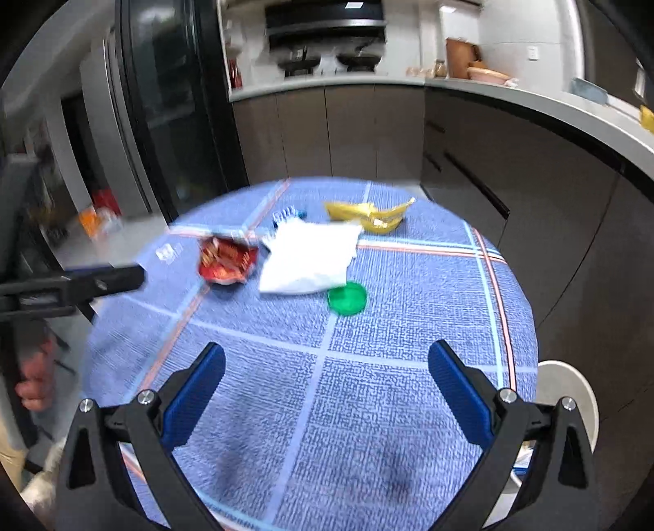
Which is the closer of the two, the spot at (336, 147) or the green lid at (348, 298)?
It looks like the green lid at (348, 298) is nearer.

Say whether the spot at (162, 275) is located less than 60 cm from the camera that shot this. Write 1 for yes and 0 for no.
1

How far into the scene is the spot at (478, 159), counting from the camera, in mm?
I'd estimate 786 mm.

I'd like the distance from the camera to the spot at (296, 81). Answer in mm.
Its depth is about 1199 mm.

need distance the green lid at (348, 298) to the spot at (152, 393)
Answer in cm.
Just about 19.5 cm.

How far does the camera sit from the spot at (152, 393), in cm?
Roughly 6.2 cm.

